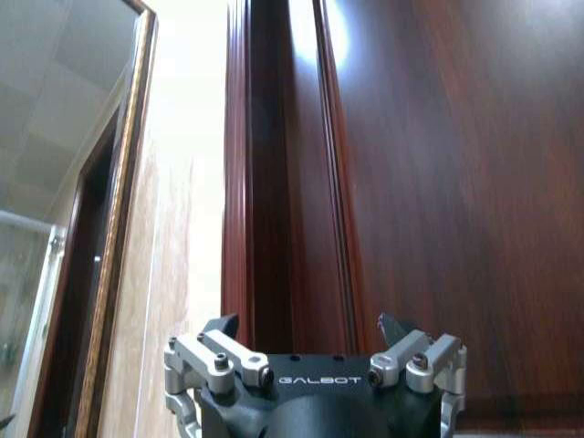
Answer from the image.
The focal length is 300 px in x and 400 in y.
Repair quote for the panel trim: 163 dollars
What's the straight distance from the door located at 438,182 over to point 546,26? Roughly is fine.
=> A string stretched from the door located at 438,182 to point 546,26 would measure 19cm.
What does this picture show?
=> It shows a robot gripper pointing up at dark, glossy reddish-brown woodwork beside a pale wall and an ornate frame.
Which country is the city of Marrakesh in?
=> Marrakesh is in Morocco.
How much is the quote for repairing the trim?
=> The quote is 163 dollars.
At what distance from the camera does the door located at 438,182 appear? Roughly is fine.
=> The z-distance from the camera to the door located at 438,182 is 44cm.
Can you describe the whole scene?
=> A black and silver gripper sits at the bottom, in front of a large dark reddish-brown wooden panel with molded trim. To its left is a bright, pale wall, and at the far left an ornate brownish frame surrounds what looks like a reflection of a room with a tiled ceiling.
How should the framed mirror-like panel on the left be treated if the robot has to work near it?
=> Move slowly and avoid knocking or pressing on it, since its shiny surface could crack or scratch.
